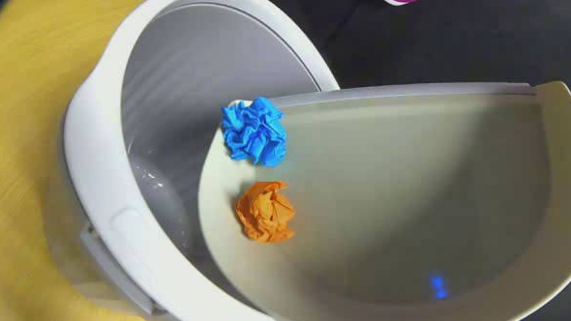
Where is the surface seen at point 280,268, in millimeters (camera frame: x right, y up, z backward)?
(-6, -59, -146)

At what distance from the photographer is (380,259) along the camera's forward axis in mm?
132

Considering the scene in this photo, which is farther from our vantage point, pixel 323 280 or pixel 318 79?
pixel 318 79

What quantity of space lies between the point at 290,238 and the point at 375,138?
7.4 cm

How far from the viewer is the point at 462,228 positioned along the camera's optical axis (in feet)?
0.40

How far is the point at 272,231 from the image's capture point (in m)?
0.15

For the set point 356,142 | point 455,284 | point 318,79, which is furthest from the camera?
point 318,79

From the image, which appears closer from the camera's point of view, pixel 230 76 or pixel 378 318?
pixel 378 318

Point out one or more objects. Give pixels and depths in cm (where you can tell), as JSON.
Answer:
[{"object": "white garbage bin", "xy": [124, 177]}, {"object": "orange paper ball", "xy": [266, 212], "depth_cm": 15.5}, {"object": "pale dustpan", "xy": [425, 217], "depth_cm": 13.2}, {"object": "blue paper ball", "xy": [255, 131], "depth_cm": 17.5}]

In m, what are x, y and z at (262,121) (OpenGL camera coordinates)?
(-0.014, 0.025, -0.176)

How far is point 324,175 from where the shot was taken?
16.2 centimetres

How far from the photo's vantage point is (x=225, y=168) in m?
0.17

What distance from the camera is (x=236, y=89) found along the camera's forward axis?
0.22 meters

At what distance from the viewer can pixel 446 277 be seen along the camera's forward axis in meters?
0.12

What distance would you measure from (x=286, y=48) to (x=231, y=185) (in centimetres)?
11.4

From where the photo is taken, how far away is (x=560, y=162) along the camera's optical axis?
4.16 inches

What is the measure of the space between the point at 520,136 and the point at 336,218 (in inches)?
4.20

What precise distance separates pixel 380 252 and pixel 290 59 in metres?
0.16
